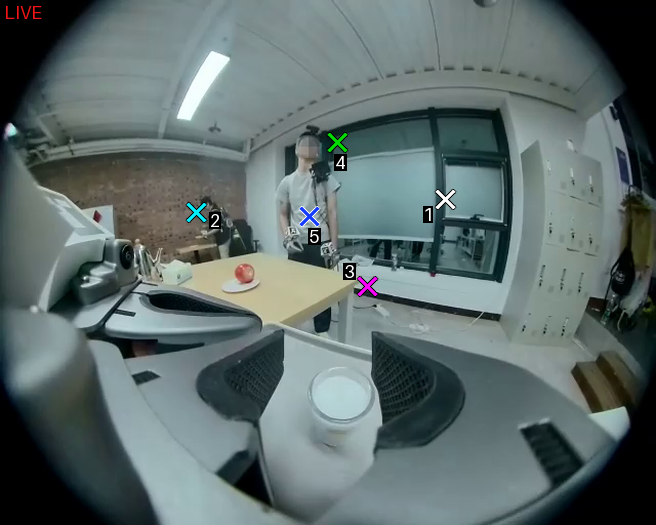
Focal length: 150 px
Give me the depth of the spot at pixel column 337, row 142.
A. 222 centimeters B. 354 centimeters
A

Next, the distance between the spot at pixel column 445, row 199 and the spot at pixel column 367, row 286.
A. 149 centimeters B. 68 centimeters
A

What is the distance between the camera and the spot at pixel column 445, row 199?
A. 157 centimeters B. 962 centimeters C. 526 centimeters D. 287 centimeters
A

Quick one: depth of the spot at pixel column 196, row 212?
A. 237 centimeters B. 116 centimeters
A

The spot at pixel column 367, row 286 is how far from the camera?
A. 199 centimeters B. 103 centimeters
A

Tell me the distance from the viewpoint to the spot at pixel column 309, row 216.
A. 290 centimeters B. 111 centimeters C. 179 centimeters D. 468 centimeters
B

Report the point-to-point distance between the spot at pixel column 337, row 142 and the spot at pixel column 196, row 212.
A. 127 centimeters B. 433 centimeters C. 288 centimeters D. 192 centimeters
C

